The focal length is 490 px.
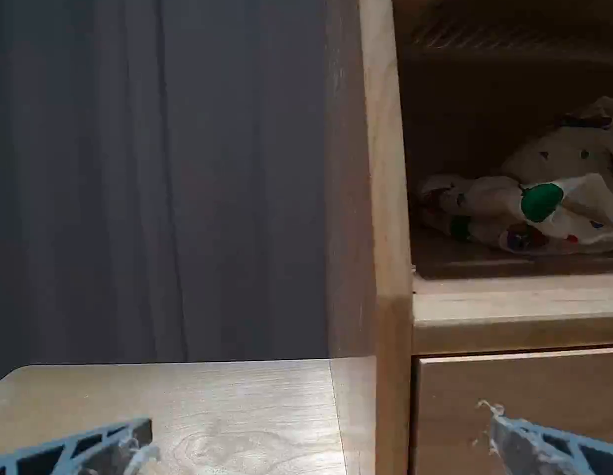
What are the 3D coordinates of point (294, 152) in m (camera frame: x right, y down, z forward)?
(-0.026, -0.189, 1.071)

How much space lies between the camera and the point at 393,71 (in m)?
0.191

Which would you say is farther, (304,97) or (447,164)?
(304,97)

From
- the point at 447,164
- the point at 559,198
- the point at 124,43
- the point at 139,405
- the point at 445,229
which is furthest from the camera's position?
the point at 124,43

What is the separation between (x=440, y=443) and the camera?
0.183 metres

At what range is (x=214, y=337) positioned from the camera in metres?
1.127

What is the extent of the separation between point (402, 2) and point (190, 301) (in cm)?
93.9

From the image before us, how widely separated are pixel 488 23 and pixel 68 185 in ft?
3.258

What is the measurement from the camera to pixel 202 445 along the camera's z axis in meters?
0.394

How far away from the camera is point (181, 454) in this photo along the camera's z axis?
1.243ft

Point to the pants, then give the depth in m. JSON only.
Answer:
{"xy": [578, 188], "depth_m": 0.271}

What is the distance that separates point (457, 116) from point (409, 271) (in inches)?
15.24

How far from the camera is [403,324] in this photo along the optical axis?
0.580ft

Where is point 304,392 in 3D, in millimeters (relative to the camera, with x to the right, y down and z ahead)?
(-3, 157, 479)

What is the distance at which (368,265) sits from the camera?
0.635ft

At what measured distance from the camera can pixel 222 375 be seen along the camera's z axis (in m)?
0.530

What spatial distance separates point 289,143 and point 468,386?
93.2 centimetres

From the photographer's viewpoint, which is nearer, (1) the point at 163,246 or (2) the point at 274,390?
(2) the point at 274,390
